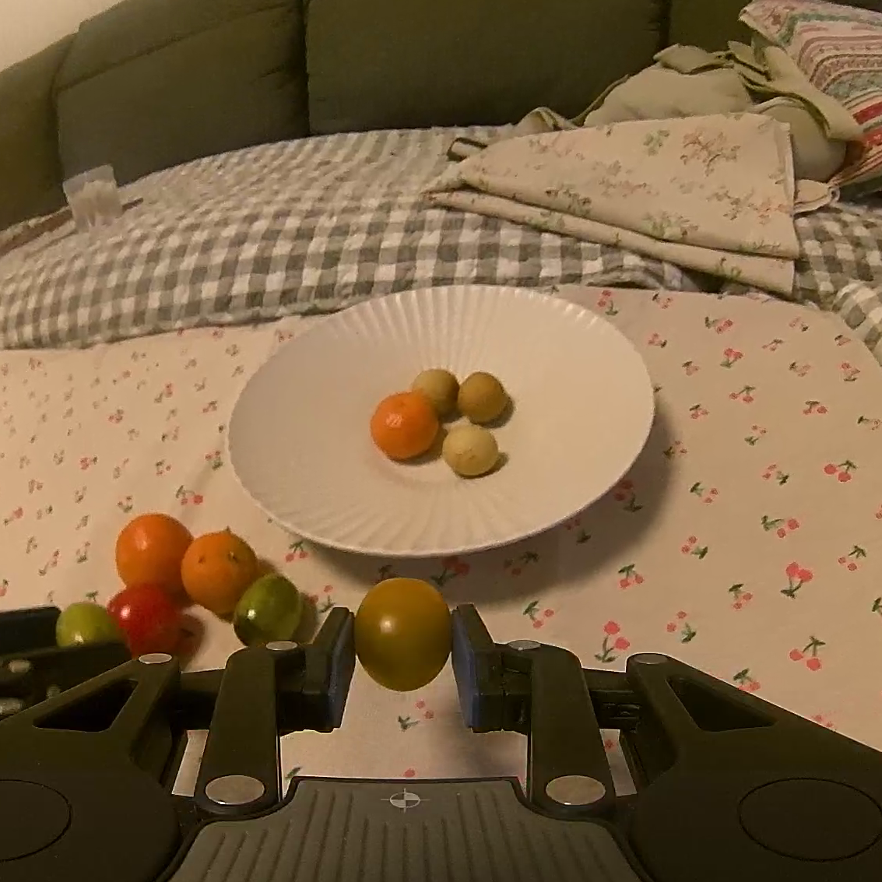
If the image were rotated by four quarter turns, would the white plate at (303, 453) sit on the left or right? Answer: Left.
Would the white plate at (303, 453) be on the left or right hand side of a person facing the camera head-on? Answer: Right.
